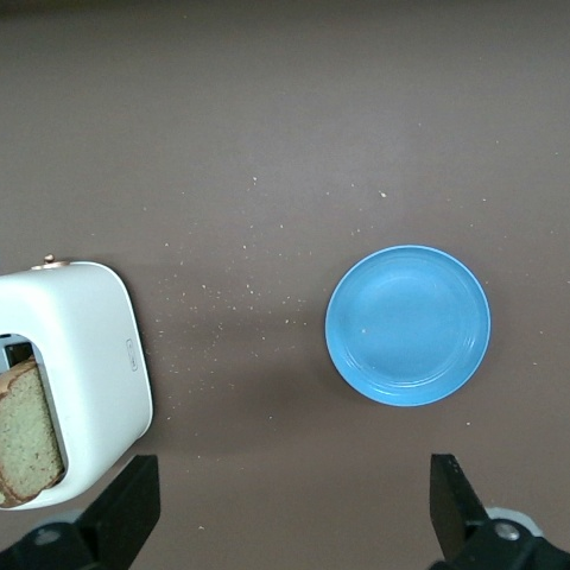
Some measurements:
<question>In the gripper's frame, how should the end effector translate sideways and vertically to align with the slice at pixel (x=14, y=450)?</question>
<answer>left by 24.5 centimetres, down by 8.8 centimetres</answer>
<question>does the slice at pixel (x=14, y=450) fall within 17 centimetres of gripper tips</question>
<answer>no</answer>
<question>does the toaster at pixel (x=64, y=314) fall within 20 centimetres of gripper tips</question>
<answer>no</answer>
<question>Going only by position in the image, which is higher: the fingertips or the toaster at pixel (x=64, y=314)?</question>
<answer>the toaster at pixel (x=64, y=314)</answer>
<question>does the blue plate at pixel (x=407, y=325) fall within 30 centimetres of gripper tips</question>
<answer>no</answer>
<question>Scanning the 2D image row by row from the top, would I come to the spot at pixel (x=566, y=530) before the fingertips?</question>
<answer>no</answer>
